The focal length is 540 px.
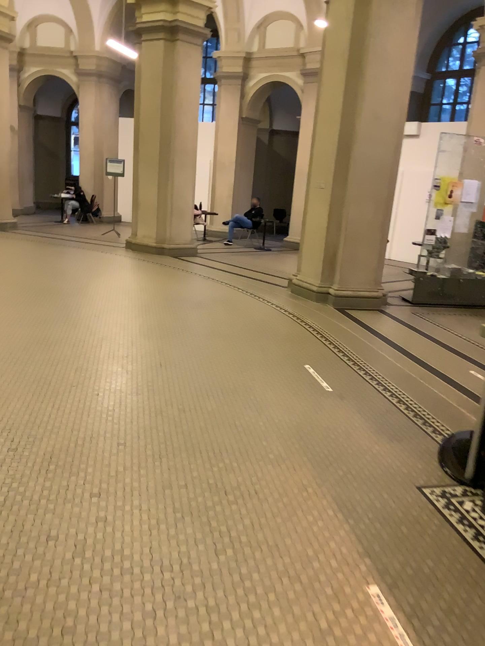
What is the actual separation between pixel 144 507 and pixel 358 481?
1.17 meters

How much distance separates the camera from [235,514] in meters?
2.57

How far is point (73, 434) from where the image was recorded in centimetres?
319

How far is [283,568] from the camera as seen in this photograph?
2244 millimetres

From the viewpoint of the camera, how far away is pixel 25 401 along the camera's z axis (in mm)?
3578

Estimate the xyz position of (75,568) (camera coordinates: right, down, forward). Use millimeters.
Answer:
(-659, 1002, 2139)

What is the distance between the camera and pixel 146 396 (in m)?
3.81

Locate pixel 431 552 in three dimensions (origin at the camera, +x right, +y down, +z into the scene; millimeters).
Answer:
(855, 1064, 2416)

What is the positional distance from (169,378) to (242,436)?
1038 mm

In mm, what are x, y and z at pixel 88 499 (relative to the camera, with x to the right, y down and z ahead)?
(-734, 882, 2582)

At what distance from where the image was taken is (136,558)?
2.22 m

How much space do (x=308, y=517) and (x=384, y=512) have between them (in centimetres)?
40

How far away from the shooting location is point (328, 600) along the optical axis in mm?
2084

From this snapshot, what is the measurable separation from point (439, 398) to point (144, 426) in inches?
92.8

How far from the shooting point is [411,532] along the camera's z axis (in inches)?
100

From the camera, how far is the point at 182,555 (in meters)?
2.26

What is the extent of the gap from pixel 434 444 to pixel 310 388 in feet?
3.42
